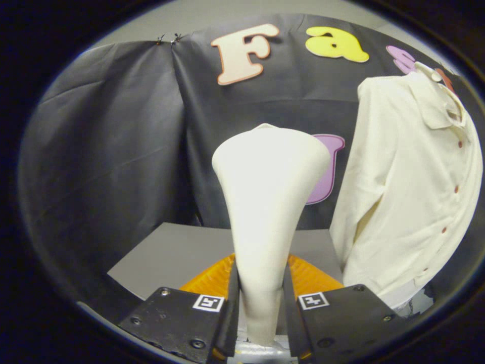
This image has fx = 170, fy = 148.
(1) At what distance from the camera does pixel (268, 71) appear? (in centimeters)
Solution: 42.9
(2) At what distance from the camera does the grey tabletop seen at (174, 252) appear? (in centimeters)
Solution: 35.8
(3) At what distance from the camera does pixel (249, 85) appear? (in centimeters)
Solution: 46.9
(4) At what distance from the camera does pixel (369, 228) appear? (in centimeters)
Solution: 18.2
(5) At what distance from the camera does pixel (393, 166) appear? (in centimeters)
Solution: 15.0
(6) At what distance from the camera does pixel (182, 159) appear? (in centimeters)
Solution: 56.8
